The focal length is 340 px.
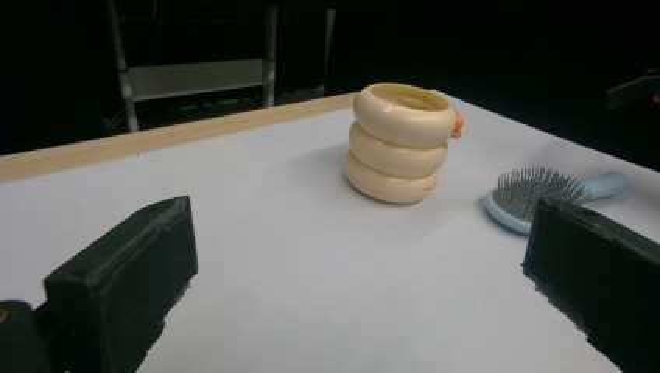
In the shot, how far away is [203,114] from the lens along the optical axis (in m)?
1.999

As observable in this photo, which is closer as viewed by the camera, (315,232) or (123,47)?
(315,232)

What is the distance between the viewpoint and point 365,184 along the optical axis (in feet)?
1.115

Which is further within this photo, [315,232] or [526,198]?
[526,198]

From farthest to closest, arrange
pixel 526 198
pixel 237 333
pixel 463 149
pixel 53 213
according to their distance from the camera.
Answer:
pixel 463 149
pixel 526 198
pixel 53 213
pixel 237 333

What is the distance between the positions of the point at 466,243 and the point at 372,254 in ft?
0.316

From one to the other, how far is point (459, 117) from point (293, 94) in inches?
90.37

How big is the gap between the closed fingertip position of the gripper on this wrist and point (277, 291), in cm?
14.7

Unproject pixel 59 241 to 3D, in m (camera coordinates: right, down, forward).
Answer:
(-0.198, 0.040, 0.246)

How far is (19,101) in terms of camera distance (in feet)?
3.637

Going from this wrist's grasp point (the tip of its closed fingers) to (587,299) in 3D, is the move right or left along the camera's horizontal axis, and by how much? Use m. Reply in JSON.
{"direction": "right", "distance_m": 0.046}

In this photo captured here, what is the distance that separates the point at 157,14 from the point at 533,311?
5.745 feet

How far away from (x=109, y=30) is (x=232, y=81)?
0.598 m

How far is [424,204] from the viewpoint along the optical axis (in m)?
0.359

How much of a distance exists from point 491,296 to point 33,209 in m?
0.370

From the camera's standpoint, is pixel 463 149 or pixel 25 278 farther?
pixel 463 149

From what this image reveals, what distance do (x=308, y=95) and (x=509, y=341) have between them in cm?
243.0

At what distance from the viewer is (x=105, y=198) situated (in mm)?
294

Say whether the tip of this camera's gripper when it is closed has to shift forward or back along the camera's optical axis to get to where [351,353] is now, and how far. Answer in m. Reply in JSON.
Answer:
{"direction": "forward", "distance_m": 0.092}

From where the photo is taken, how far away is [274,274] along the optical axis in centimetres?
24.9

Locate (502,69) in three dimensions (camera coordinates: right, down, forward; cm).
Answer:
(62.5, -42.8, 122.2)

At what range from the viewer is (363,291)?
0.814 feet

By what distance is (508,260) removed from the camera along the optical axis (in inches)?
11.90

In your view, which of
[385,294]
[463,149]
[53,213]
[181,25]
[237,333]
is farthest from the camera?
[181,25]

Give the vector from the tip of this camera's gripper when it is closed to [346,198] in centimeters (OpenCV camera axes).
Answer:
(0.7, 0.4, 23.4)

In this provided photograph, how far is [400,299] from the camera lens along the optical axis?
24.7cm

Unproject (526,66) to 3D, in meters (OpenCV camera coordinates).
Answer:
(0.675, -0.415, 1.151)
